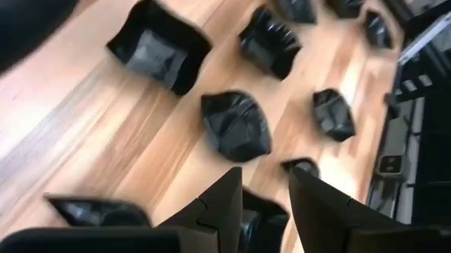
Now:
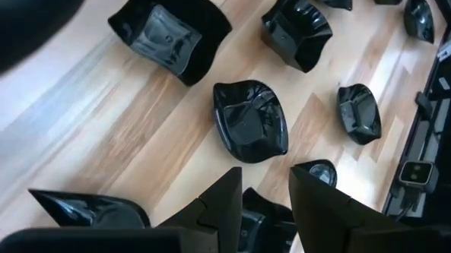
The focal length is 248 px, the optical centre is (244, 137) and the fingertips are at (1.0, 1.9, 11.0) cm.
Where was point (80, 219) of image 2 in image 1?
[89, 220]
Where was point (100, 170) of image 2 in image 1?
[103, 178]
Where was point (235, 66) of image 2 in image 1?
[218, 78]
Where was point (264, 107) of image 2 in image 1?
[247, 113]
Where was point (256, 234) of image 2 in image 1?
[250, 231]
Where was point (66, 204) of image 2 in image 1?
[77, 208]
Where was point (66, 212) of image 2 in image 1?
[77, 215]
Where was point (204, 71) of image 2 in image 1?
[191, 84]
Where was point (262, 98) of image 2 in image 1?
[244, 105]
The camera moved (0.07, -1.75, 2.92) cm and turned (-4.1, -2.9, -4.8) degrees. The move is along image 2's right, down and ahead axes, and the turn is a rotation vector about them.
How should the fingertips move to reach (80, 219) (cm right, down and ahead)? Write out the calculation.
Same point in image 1: (89, 220)
Lens distortion: small
Without the rotation = (89, 220) rotated by (4.1, 2.9, 4.8) degrees = (103, 187)
Parallax in y = 187 - 219 = -32 px
Pixels from centre = 187 - 137 = 50 px
Depth = (focal length * move down - pixels from centre * move ahead) / parallax = (248 * (-1.75) - 50 * 2.92) / (-32) = (-434 - 146) / (-32) = -580 / (-32) = 18.1 cm
Right of the camera ≈ -12.2 cm
Down from the camera ≈ 6.1 cm
From the fingertips = (right, down, depth) - fingertips = (-12.2, 6.1, 18.1) - (1.0, 1.9, 11.0) = (-13.2, 4.2, 7.1) cm
Between the fingers? no
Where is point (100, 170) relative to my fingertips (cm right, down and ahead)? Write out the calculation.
Same point in image 1: (103, 178)
Lens distortion: small
Without the rotation = (103, 178) rotated by (4.1, 2.9, 4.8) degrees = (118, 148)
Parallax in y = 148 - 170 = -22 px
Pixels from centre = 148 - 137 = 11 px
Depth = (focal length * move down - pixels from centre * move ahead) / parallax = (248 * (-1.75) - 11 * 2.92) / (-22) = (-434 - 32.12) / (-22) = -466.12 / (-22) = 21.2 cm
Right of the camera ≈ -12.5 cm
Down from the camera ≈ 2.9 cm
From the fingertips = (right, down, depth) - fingertips = (-12.5, 2.9, 21.2) - (1.0, 1.9, 11.0) = (-13.5, 1.0, 10.2) cm
Between the fingers? no
